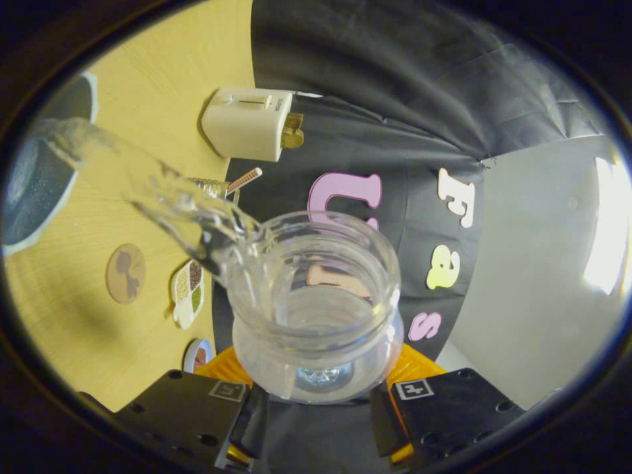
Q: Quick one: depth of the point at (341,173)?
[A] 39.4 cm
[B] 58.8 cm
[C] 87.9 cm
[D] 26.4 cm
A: C
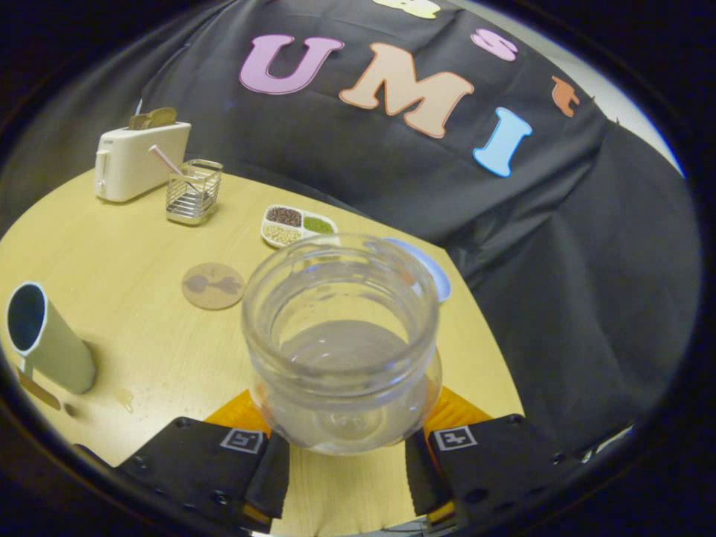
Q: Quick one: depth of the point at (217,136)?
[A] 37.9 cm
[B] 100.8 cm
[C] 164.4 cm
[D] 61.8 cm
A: D
